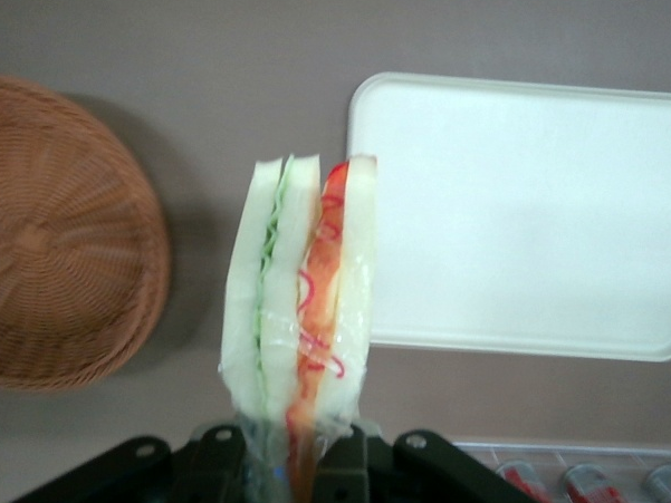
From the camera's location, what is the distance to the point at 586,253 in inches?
16.79

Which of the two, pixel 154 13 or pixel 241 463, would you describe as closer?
pixel 241 463

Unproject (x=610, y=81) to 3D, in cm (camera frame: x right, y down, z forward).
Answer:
(25.3, -15.6, 39.1)

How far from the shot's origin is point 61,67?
40.6 centimetres

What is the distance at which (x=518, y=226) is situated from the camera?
0.423m

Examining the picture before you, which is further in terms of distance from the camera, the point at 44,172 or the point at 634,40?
the point at 44,172

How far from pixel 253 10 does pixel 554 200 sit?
0.332 meters

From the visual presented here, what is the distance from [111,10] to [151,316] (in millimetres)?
278

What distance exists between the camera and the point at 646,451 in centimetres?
47.6

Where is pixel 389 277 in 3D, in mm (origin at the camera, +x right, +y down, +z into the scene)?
(55, 26, 439)

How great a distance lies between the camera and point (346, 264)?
12.4 centimetres

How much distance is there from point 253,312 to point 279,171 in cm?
5.1

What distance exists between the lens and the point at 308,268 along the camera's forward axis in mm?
124

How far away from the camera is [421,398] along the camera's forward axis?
1.548 feet

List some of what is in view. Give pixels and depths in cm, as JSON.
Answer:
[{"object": "sandwich", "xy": [300, 297], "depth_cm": 12.0}, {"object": "tray", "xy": [521, 206], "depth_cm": 41.8}]

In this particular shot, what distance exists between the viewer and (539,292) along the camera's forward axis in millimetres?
438

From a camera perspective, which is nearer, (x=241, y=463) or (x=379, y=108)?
(x=241, y=463)

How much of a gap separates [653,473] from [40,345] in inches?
26.28
